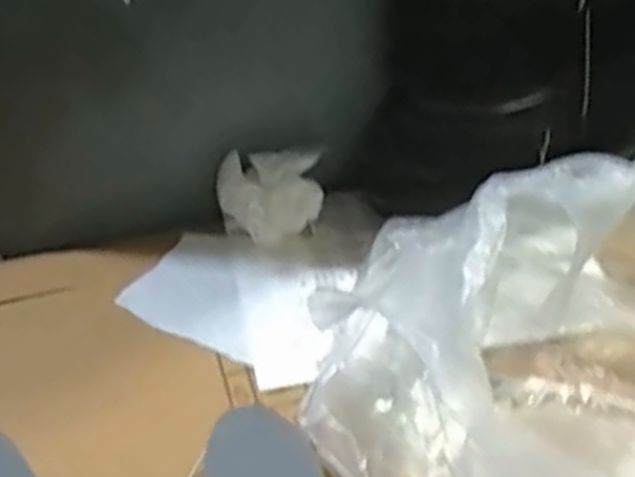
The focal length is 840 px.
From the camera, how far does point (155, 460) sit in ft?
2.060

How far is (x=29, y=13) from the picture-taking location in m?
0.675

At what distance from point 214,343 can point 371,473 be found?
17.6 centimetres

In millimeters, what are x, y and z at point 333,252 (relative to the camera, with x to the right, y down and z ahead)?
(14, 13, 736)

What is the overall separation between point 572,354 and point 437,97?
0.771 feet

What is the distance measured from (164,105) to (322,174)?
184mm

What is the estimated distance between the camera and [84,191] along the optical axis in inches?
33.44

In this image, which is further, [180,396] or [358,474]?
[180,396]

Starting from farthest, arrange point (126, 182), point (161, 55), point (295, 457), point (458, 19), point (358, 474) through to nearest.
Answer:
point (126, 182)
point (161, 55)
point (458, 19)
point (358, 474)
point (295, 457)

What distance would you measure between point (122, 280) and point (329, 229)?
19.1cm

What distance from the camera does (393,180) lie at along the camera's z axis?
755mm

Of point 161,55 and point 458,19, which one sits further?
point 161,55

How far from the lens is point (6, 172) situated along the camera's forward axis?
0.785 metres

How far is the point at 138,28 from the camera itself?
0.739m

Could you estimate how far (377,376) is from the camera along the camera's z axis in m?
0.533

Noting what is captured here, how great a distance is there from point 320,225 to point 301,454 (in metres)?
0.294

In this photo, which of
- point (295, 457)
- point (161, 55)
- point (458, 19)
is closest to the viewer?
point (295, 457)

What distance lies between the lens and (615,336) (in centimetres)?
65.3

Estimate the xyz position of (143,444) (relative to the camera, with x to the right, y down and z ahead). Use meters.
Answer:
(-0.133, 0.158, 0.633)

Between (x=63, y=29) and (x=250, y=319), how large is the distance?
290mm

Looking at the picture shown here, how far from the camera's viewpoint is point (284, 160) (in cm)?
71.7

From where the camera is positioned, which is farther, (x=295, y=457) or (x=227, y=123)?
(x=227, y=123)

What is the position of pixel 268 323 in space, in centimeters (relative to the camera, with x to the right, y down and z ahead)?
(-4.0, 7.0, 68.4)
